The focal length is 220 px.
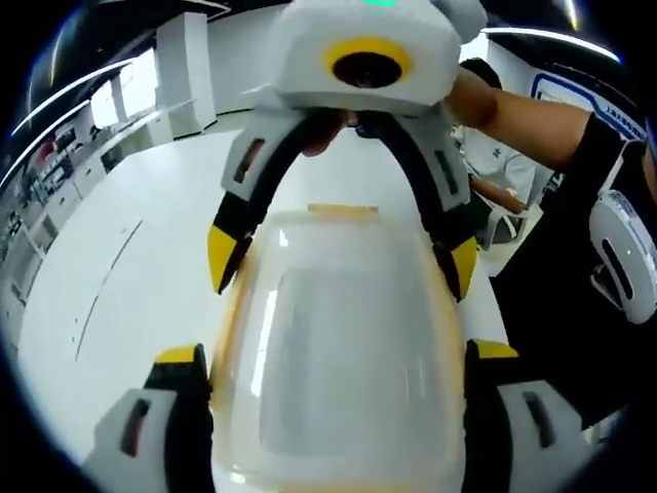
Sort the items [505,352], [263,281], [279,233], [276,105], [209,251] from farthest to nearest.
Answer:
[279,233], [263,281], [209,251], [276,105], [505,352]

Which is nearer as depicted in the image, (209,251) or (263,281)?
(209,251)

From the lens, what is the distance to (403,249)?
0.255m

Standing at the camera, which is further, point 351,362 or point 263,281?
point 263,281

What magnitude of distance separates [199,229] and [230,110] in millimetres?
4863

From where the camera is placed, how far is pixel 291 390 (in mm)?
145

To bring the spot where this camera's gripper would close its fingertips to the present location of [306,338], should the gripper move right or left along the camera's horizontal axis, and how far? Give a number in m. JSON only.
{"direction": "left", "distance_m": 0.022}

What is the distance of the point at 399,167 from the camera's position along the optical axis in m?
0.404

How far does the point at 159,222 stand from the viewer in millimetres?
278

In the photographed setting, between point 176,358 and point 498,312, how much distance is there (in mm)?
294

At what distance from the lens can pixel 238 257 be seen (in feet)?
0.416

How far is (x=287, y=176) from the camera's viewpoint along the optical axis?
36.2 cm

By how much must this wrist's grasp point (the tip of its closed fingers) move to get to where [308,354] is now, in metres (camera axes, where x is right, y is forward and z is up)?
(-0.019, 0.044, -0.043)

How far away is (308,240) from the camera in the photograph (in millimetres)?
259

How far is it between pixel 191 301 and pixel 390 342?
0.209 metres

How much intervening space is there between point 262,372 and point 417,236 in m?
0.239

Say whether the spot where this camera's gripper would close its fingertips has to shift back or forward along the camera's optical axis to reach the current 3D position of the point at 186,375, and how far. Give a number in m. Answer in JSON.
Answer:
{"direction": "back", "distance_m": 0.064}

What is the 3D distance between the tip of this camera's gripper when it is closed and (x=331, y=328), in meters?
0.067

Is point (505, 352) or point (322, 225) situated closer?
point (505, 352)

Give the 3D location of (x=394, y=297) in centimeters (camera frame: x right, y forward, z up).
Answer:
(6.2, 21.0, -5.3)

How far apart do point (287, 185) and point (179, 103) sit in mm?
4156

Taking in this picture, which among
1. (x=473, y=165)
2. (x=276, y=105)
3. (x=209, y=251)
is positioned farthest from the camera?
(x=473, y=165)

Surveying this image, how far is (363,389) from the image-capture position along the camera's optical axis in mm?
148

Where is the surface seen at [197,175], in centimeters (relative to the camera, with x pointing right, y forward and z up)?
(-29.1, 37.9, 15.0)

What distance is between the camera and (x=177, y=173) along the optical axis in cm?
39.5

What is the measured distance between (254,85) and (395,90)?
482.1 cm

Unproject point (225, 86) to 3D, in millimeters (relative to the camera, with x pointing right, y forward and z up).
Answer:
(-2257, 3177, 3302)
